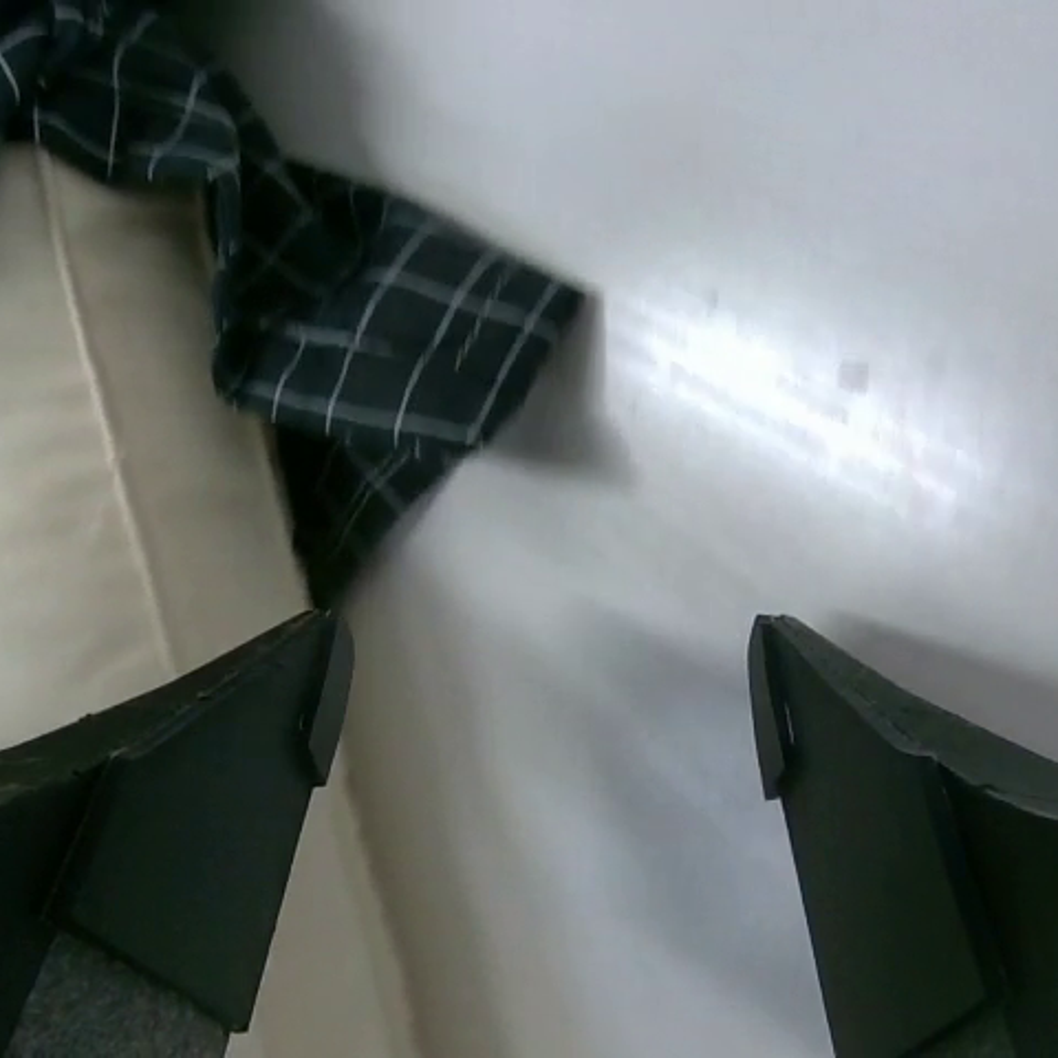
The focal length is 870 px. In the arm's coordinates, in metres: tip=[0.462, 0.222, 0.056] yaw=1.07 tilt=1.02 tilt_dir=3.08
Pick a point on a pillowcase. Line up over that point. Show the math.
Pillowcase: at (375, 331)
Going straight down, the gripper lands at: (646, 616)
Error right in the image ≈ -0.054 m
Error up in the image ≈ 0.062 m
Image right, in the arm's axes = (cos(yaw), sin(yaw)) = (cos(1.07), sin(1.07)) = (0.480, 0.877)
Image up, in the arm's axes = (-sin(yaw), cos(yaw)) = (-0.877, 0.480)
Move = error right · image right + error up · image up = -0.054 · (0.480, 0.877) + 0.062 · (-0.877, 0.480) = (-0.080, -0.018) m
Target = tip + move = (0.462, 0.222) + (-0.080, -0.018) = (0.382, 0.204) m
Length of the move = √((-0.080)² + (-0.018)²) = 0.082 m
Lined up before moving (within 0.02 m)? 0.082 ≥ 0.02, so no
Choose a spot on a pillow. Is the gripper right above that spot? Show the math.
Pillow: at (31, 441)
Going straight down, the gripper lands at: (646, 616)
Error right in the image ≈ -0.114 m
Error up in the image ≈ 0.037 m
Image right, in the arm's axes = (cos(yaw), sin(yaw)) = (cos(1.07), sin(1.07)) = (0.480, 0.877)
Image up, in the arm's axes = (-sin(yaw), cos(yaw)) = (-0.877, 0.480)
Move = error right · image right + error up · image up = -0.114 · (0.480, 0.877) + 0.037 · (-0.877, 0.480) = (-0.087, -0.082) m
Target = tip + move = (0.462, 0.222) + (-0.087, -0.082) = (0.375, 0.140) m
Length of the move = √((-0.087)² + (-0.082)²) = 0.120 m
Lined up (within 0.02 m)? 0.120 ≥ 0.02, so no
